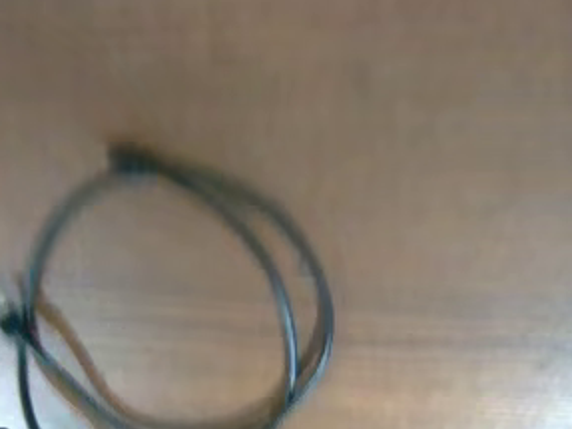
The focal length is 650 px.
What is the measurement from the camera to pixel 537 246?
34.0 centimetres

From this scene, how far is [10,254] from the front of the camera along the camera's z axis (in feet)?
1.353

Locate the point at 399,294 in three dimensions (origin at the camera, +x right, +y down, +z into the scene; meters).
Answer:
(0.065, 0.045, 0.359)

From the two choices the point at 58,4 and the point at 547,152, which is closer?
the point at 547,152

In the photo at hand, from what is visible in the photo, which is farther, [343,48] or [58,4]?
[58,4]

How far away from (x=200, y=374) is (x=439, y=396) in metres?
0.142

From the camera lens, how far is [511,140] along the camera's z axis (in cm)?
33.8

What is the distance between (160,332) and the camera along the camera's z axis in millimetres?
395

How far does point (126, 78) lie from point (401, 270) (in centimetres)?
19.1

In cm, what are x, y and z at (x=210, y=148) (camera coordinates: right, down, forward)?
(-4.2, -3.7, 37.6)

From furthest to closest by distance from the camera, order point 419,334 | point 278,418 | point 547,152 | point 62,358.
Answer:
point 62,358 > point 278,418 > point 419,334 > point 547,152

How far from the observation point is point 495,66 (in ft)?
1.103

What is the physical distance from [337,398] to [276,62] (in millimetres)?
194

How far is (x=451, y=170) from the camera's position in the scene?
346 mm

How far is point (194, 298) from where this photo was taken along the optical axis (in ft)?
1.271

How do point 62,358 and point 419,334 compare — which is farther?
point 62,358

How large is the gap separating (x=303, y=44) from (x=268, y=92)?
3.3 centimetres

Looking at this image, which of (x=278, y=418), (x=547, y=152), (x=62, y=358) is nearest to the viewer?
(x=547, y=152)

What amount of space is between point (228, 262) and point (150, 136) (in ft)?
0.279

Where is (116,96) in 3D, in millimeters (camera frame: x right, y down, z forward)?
(-96, -67, 386)

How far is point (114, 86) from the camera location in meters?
0.386

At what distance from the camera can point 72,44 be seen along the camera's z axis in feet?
1.278

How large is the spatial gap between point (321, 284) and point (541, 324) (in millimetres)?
124
